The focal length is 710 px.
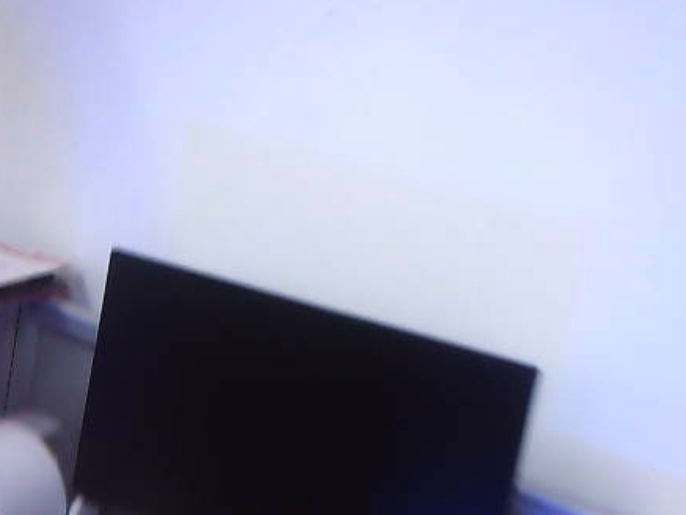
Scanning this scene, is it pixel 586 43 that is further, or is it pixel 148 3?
pixel 148 3

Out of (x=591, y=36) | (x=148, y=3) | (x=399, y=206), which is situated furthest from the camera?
(x=148, y=3)

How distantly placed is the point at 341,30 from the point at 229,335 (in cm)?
37.1

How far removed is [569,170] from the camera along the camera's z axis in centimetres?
71.9

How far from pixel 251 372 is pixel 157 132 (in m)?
0.378

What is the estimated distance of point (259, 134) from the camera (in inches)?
35.06

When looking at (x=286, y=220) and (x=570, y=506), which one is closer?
(x=570, y=506)

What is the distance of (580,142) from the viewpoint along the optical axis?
28.01 inches

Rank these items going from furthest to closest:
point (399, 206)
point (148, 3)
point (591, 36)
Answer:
1. point (148, 3)
2. point (399, 206)
3. point (591, 36)

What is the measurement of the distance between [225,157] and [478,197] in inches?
13.30

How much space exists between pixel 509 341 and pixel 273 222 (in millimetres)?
324

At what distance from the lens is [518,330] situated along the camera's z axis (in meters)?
0.755

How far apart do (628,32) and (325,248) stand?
40.7 cm

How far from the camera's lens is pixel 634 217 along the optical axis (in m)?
0.692

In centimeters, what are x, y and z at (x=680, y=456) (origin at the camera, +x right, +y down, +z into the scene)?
(33.3, 19.6, 68.8)

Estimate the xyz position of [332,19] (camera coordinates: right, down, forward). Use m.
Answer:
(-0.012, -0.278, 0.835)

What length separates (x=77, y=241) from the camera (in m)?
1.048

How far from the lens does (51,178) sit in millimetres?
1064

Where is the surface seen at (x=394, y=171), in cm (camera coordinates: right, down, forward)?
(5.9, -9.8, 81.0)

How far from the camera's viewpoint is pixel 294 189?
0.873 m

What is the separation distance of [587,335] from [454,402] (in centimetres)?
16.6

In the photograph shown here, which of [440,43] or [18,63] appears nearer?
[440,43]

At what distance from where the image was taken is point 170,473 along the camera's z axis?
832 mm
